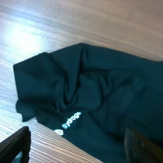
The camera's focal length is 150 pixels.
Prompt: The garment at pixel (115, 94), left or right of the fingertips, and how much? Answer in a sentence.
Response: The left-right offset of the garment at pixel (115, 94) with respect to the end effector is 8.6 centimeters right.

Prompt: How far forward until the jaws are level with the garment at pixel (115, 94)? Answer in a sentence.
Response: Moving straight along its axis, the tool tip reaches the level of the garment at pixel (115, 94) after 22.4 centimeters.

